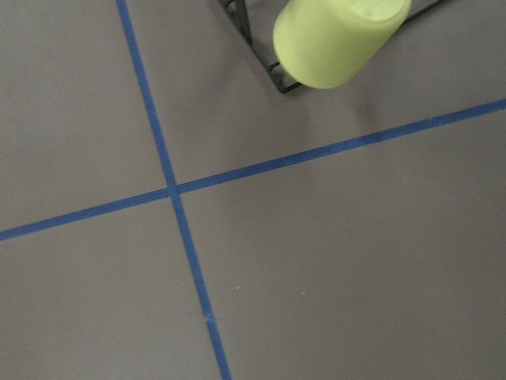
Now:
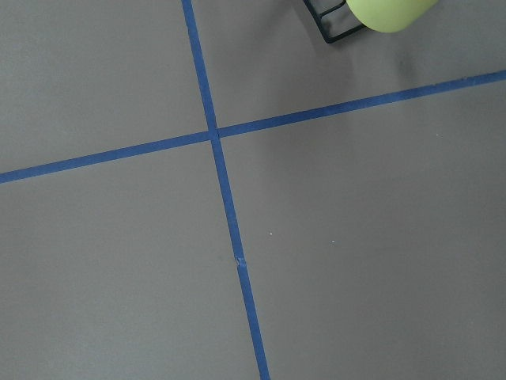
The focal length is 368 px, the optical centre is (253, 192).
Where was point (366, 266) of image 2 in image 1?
[336, 319]
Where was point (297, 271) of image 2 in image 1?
[265, 326]
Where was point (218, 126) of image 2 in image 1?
[177, 182]
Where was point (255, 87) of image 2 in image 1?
[212, 141]
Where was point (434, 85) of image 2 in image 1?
[396, 128]
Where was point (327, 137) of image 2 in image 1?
[288, 187]
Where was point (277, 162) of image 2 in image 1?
[238, 216]
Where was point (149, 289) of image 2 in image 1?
[117, 350]
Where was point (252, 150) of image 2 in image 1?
[212, 204]
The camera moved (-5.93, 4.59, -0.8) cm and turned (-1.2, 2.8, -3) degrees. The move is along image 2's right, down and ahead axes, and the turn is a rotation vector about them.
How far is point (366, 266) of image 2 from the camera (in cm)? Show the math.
Same point in image 1: (336, 319)
Lens distortion: small
Corrected for the turn = (336, 319) rotated by (1.2, -2.8, 3) degrees = (310, 313)
Parallax in x = 310 - 366 = -56 px
Pixels from centre = 310 - 253 = 57 px
Depth = (focal length * move right - pixels from centre * move ahead) / parallax = (368 * (-5.93) - 57 * (-0.8)) / (-56) = (-2182.24 - (-45.6)) / (-56) = -2136.64 / (-56) = 38.2 cm
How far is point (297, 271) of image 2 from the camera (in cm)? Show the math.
Same point in image 1: (265, 326)
Lens distortion: small
Corrected for the turn = (265, 326) rotated by (1.2, -2.8, 3) degrees = (240, 317)
Parallax in x = 240 - 297 = -57 px
Pixels from centre = 240 - 253 = -13 px
Depth = (focal length * move right - pixels from centre * move ahead) / parallax = (368 * (-5.93) - (-13) * (-0.8)) / (-57) = (-2182.24 - 10.4) / (-57) = -2192.64 / (-57) = 38.5 cm
